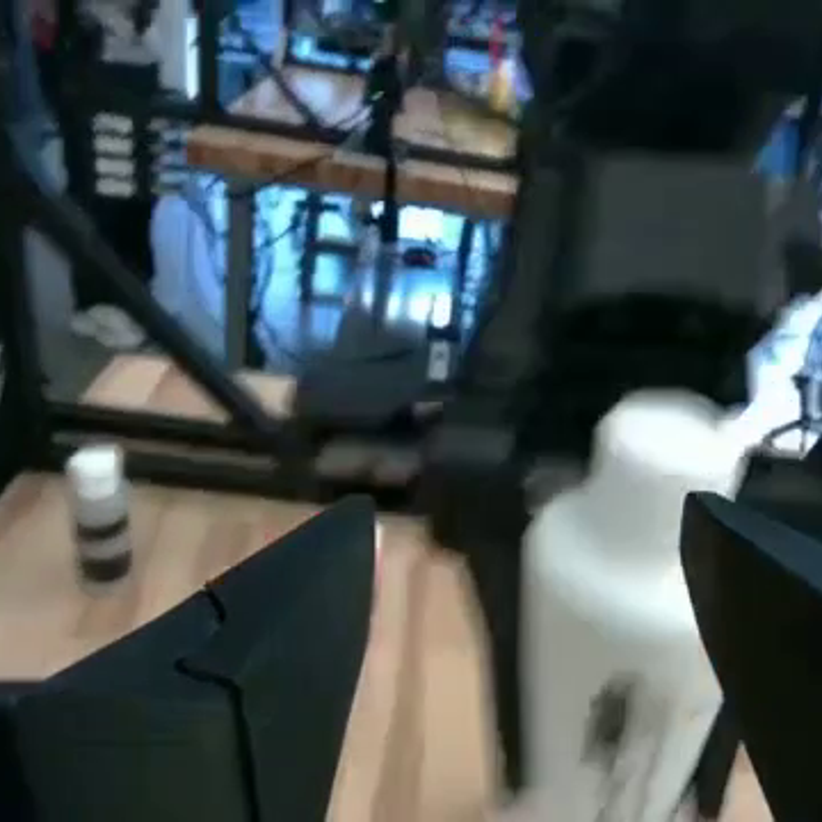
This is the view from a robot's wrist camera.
- sideways and up-down gripper shift to the white bottle at pixel 619,688: right 20 mm and down 55 mm
- forward end effector travel left to the white bottle at pixel 619,688: 30 mm
